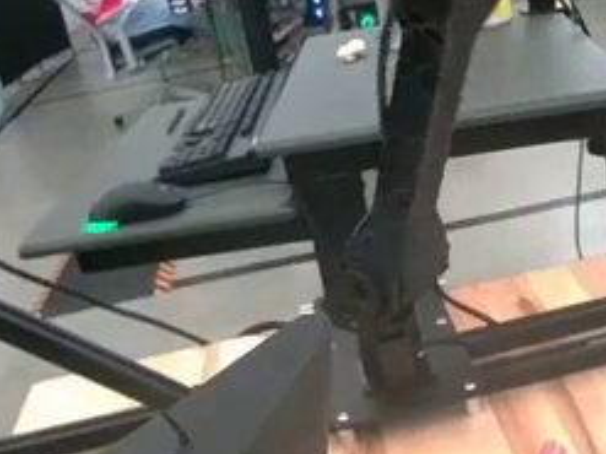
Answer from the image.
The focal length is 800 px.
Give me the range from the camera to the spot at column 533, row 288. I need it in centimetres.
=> 79.5 cm
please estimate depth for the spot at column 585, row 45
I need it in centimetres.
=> 106.8 cm
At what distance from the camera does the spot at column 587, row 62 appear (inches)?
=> 39.1 in
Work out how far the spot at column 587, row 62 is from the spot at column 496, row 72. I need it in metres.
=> 0.119 m
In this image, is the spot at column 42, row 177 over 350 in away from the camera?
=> No
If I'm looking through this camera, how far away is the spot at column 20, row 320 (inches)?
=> 24.4 in
